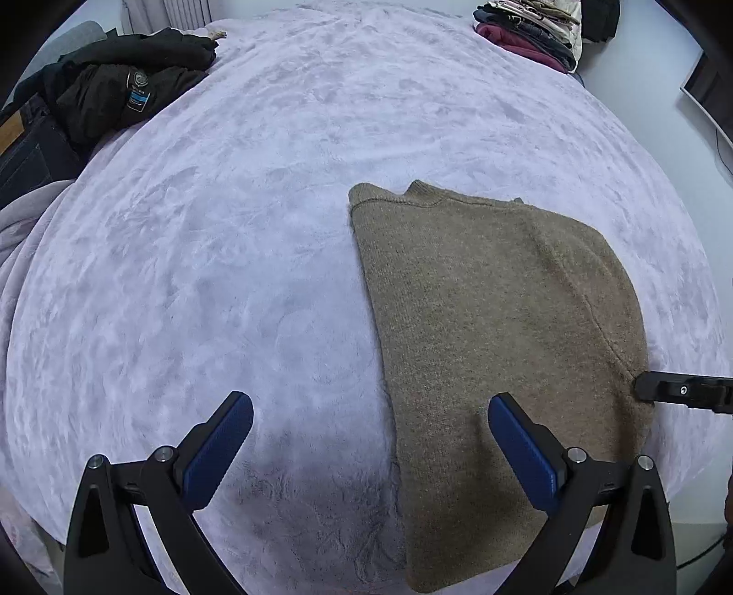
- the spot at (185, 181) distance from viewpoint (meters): 0.240
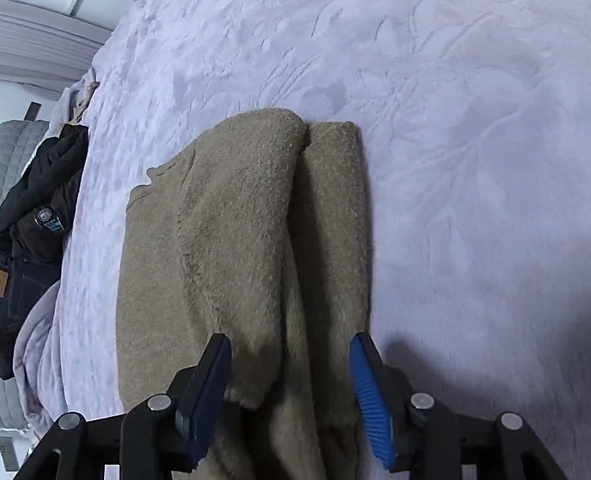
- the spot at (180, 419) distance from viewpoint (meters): 0.068
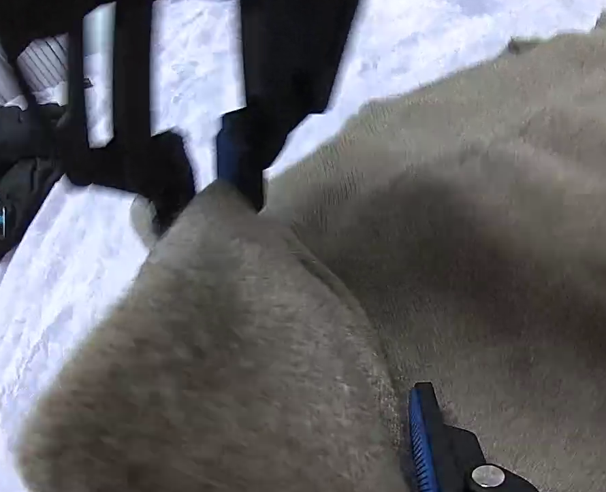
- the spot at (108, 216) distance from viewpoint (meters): 0.345
